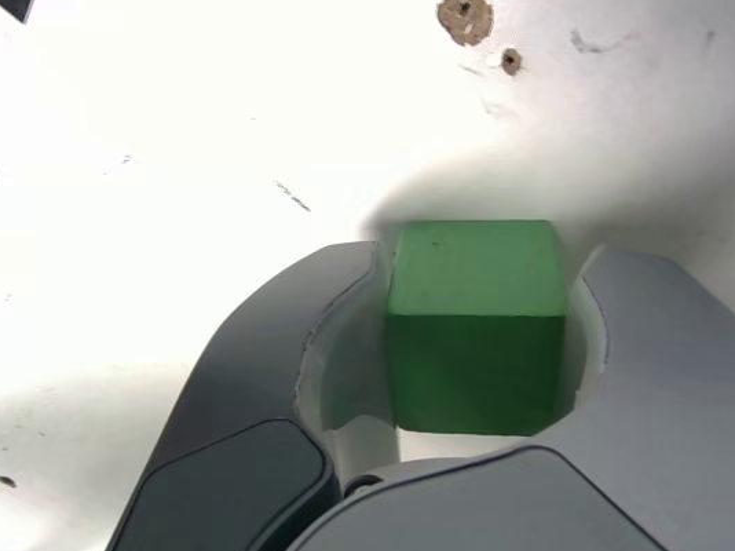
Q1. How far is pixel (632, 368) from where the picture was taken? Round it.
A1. 3 in

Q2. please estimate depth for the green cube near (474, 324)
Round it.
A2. 4 in

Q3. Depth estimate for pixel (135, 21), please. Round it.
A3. 5 in

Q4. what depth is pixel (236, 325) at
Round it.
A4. 4 in

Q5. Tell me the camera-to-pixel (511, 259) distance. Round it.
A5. 5 in

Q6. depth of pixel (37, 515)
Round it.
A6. 12 in

